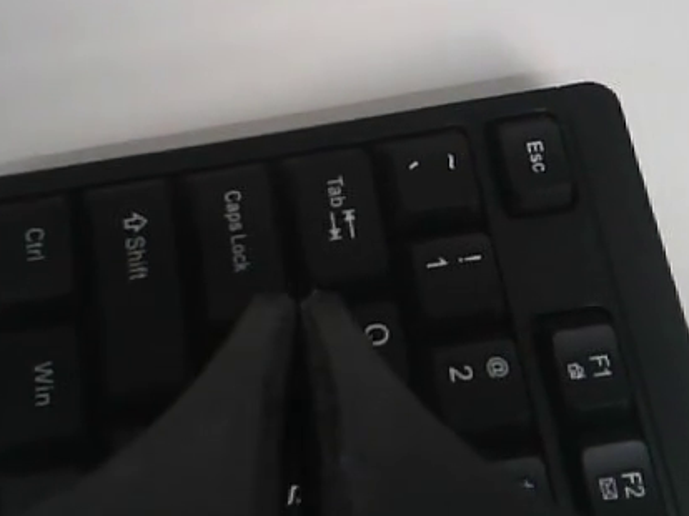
If the gripper were to line up with the keyboard at (x=40, y=250), would it shift left or right? Answer: left
If I'm looking through this camera, how far away is the keyboard at (x=40, y=250)? Measure in millimetres. Answer: 152 millimeters
I'd like to know the vertical offset, gripper frame, from my fingers' line to the keyboard at (x=40, y=250). Measure in millimetres. Answer: up by 6 millimeters
